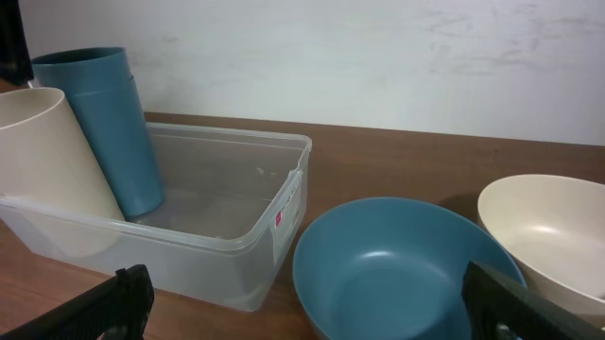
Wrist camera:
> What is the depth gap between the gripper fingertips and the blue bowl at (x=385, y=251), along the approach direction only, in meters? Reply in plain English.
For the fingertips to be even with the blue bowl at (x=385, y=251), the arm must advance 0.178 meters.
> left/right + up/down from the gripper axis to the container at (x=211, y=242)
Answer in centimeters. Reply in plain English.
To line the gripper up with the container at (x=211, y=242) in its own frame, it should move 6.6 centimeters left and 7.2 centimeters down.
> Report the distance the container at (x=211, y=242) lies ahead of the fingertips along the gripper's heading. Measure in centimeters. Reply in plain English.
Projected onto the approach axis, the distance from the fingertips to the container at (x=211, y=242) comes to 11.0 centimeters.
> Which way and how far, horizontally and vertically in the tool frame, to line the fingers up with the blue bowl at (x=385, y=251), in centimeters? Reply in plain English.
The in-plane displacement from the gripper axis to the blue bowl at (x=385, y=251) amounts to 8.6 centimeters right and 13.5 centimeters down.
